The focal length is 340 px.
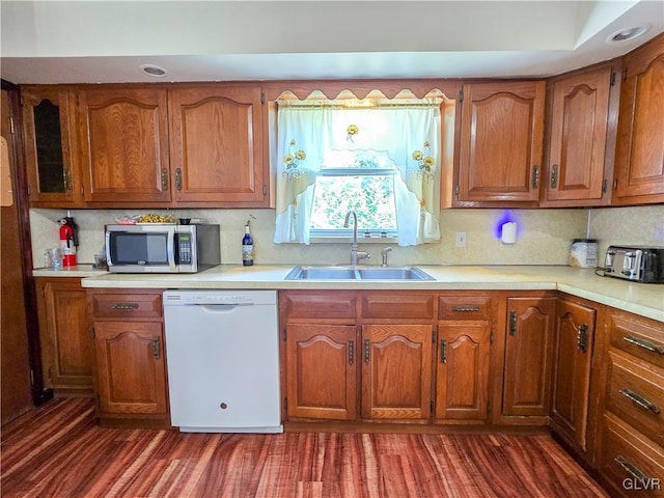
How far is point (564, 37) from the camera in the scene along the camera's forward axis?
169 centimetres

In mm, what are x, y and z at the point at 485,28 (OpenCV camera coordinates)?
(775, -1116, 1701)

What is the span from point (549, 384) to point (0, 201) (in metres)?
3.43

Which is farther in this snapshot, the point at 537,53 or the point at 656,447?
the point at 537,53

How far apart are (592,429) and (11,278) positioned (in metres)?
3.39

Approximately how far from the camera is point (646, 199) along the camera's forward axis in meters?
1.70

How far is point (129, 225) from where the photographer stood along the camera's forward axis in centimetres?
210

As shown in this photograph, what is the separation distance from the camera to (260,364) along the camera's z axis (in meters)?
1.92

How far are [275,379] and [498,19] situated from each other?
224 cm

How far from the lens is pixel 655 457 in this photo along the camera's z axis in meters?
1.30

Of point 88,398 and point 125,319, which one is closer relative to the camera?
point 125,319

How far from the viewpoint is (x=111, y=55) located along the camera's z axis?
1.75 m

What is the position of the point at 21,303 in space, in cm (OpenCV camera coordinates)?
(-202, 35, 219)

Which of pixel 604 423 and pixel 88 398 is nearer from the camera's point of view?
pixel 604 423

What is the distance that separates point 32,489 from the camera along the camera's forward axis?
63.1 inches

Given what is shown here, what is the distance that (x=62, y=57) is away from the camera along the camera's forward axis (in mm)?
1775

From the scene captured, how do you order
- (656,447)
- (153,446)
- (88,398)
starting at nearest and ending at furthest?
(656,447)
(153,446)
(88,398)

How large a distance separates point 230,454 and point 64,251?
1.87 m

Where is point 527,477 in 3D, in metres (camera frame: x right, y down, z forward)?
(0.97, 1.14, 1.67)

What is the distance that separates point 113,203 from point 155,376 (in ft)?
3.83

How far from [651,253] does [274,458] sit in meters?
2.25

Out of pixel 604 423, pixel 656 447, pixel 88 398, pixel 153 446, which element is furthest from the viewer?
pixel 88 398

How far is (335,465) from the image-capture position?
175 centimetres
